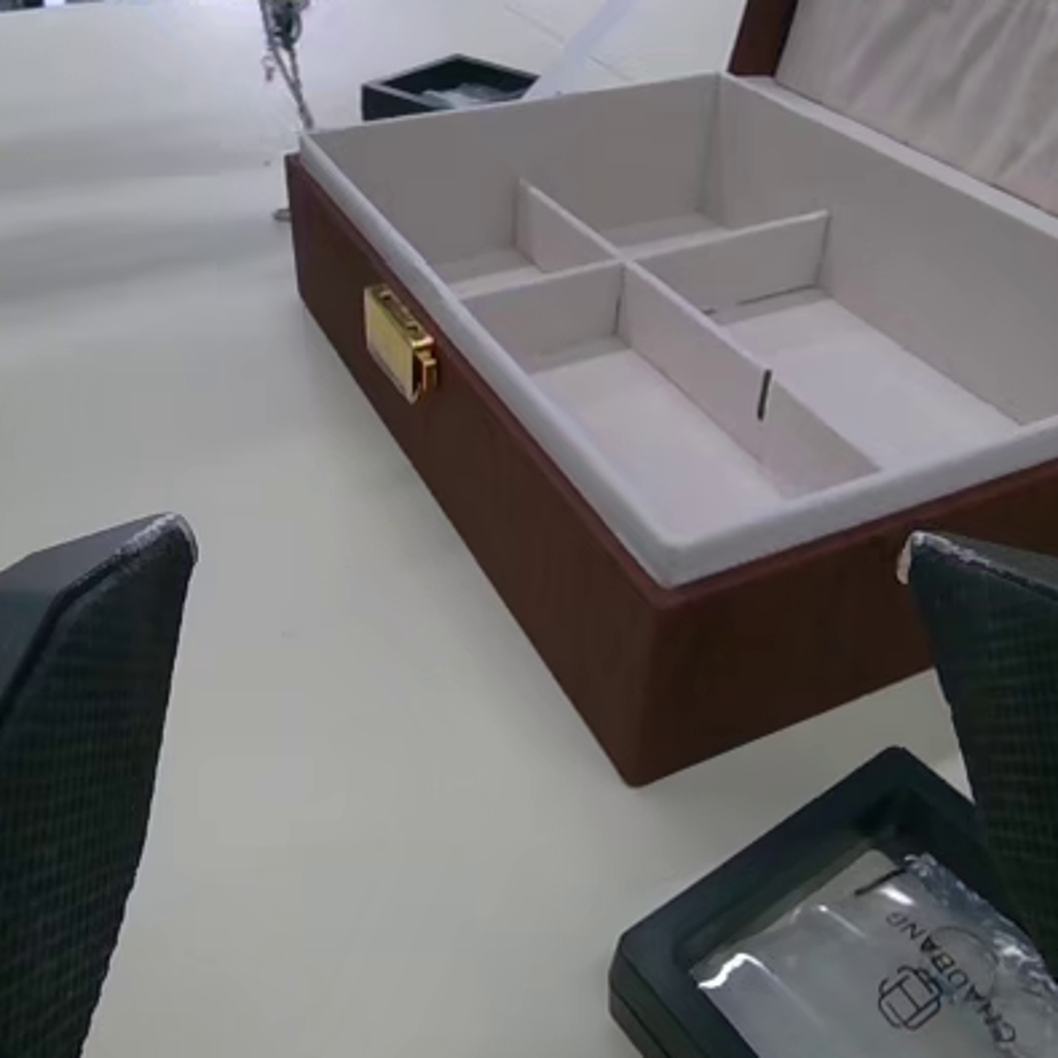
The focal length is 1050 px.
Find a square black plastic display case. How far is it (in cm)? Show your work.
Pixel: (424, 89)
Edges: (362, 96), (529, 72)
Span in the image = √((529 − 362)² + (96 − 72)²) = 169 px
Real span ≈ 8.3 cm
Distance from the camera = focal length × real span / span in the image = 1050 × 8.3 / 169 = 51.6 cm
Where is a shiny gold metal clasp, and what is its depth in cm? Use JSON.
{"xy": [400, 341], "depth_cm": 25.0}
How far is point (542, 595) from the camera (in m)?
0.222
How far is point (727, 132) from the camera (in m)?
0.379
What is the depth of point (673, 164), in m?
0.386
